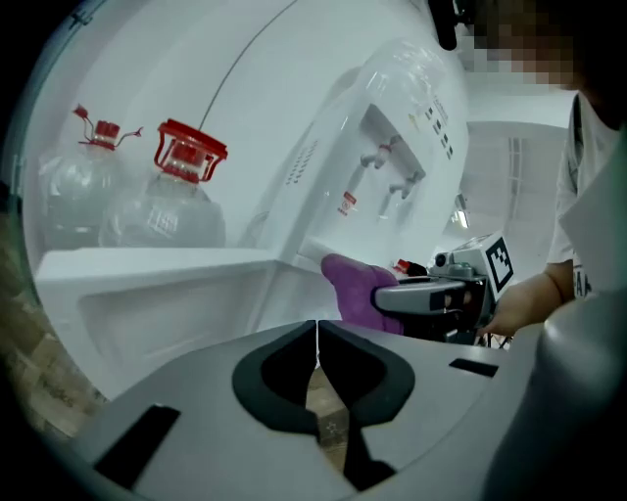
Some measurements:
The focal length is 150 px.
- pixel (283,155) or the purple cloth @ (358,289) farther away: Pixel (283,155).
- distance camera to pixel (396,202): 34.2 centimeters.
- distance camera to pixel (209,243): 21.3 centimeters.
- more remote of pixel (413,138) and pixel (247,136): Pixel (247,136).
